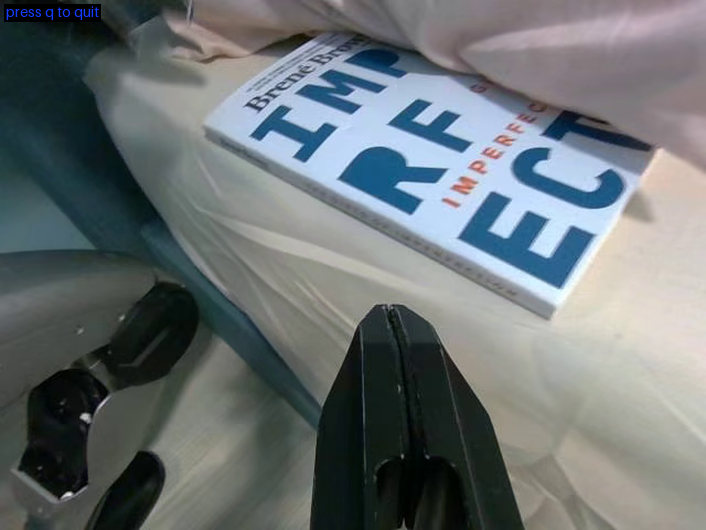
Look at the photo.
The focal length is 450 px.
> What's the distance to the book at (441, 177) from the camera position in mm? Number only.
185
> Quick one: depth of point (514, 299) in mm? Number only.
157
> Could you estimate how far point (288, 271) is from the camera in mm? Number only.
245
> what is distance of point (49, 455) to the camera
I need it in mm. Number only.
419
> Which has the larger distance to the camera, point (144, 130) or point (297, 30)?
point (144, 130)
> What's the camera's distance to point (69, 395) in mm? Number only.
409
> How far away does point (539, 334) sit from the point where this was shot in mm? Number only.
152
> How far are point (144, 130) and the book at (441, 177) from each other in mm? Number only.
234
